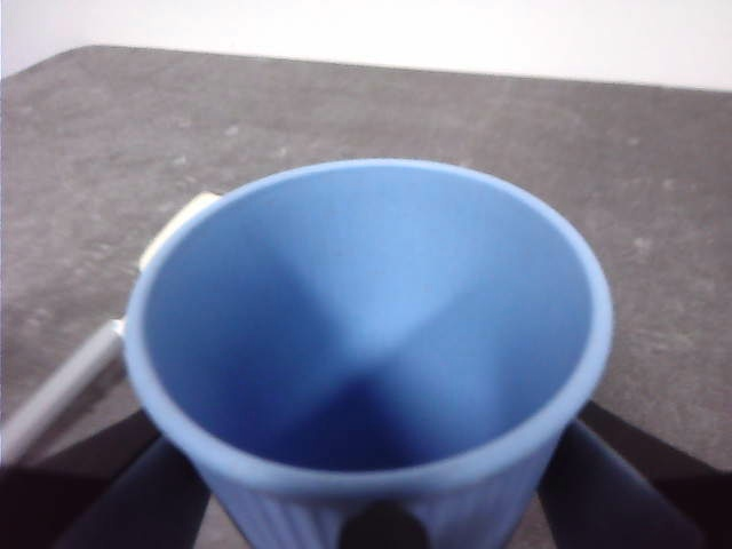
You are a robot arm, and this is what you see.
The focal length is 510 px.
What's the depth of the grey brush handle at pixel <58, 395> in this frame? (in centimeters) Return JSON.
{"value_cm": 29.5}
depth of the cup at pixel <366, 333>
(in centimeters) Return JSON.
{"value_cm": 14.0}
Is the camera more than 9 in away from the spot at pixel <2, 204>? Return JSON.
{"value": true}
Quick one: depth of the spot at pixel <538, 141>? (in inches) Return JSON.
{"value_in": 19.4}
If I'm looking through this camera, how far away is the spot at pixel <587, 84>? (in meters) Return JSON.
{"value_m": 0.574}
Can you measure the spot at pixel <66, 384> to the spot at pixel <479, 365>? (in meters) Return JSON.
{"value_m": 0.268}
